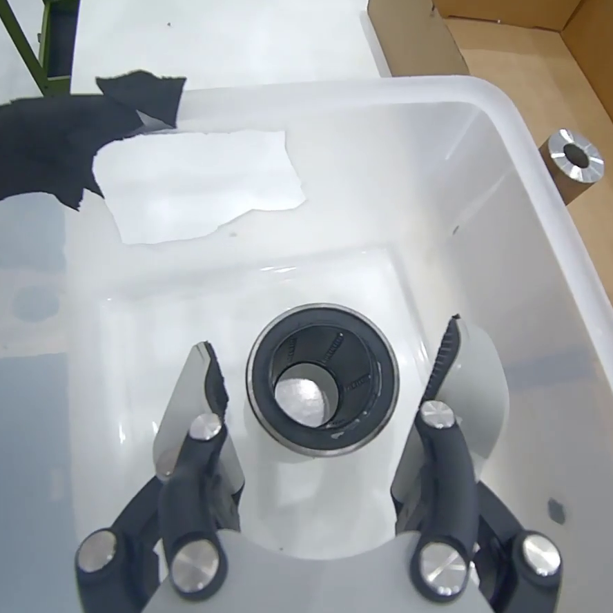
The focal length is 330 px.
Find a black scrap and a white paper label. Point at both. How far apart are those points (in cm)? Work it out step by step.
Black scrap: pixel (40, 140), depth ~ 9.1 cm
White paper label: pixel (201, 191), depth ~ 12.7 cm
Gap across the image ~ 3.5 cm
Depth gap = 12.7 - 9.1 = 3.6 cm
Straight-line distance = sqrt(gap across the image**2 + depth gap**2) = sqrt(3.5**2 + 3.6**2) = 5.0 cm
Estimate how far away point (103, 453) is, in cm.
15.7
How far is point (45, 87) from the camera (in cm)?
78.4
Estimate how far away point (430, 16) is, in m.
0.182
